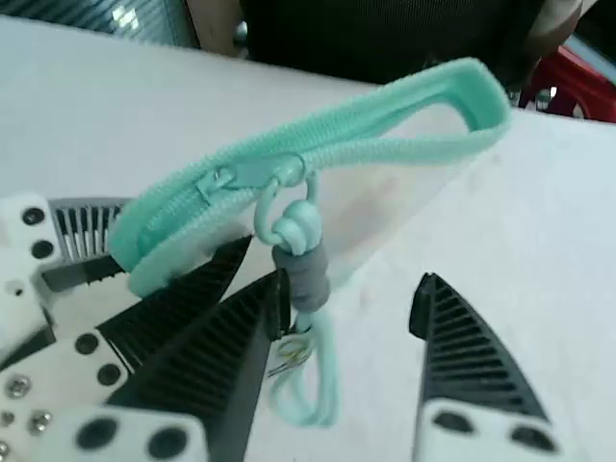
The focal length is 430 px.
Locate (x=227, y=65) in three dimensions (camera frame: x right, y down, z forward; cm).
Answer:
(-10.9, -20.2, 53.1)

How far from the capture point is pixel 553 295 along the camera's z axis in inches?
13.11

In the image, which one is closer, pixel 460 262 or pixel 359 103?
pixel 359 103

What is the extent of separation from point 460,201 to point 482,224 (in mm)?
31

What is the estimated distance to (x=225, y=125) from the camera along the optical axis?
45.7 cm

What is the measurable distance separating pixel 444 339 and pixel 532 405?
0.025 metres

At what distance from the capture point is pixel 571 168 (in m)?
0.427

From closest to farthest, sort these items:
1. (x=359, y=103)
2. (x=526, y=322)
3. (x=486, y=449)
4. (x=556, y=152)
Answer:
1. (x=486, y=449)
2. (x=359, y=103)
3. (x=526, y=322)
4. (x=556, y=152)

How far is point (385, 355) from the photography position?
298 millimetres

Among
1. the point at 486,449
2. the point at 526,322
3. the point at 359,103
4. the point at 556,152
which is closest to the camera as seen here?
the point at 486,449

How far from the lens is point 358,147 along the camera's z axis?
4.88 inches

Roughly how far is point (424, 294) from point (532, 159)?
36.7 centimetres

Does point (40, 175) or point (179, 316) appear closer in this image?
point (179, 316)

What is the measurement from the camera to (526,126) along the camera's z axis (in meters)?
0.468

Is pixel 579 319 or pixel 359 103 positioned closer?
pixel 359 103

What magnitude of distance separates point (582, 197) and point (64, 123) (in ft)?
1.692

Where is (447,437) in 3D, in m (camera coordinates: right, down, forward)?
(0.023, 0.036, 0.077)

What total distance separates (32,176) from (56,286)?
0.328 m

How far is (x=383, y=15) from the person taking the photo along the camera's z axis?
48.3cm

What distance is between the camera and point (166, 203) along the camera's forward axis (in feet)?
0.397

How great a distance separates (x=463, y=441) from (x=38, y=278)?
12.0cm

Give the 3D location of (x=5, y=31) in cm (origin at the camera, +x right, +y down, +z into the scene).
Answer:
(-42.2, -27.1, 58.1)

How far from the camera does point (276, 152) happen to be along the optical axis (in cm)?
12.0
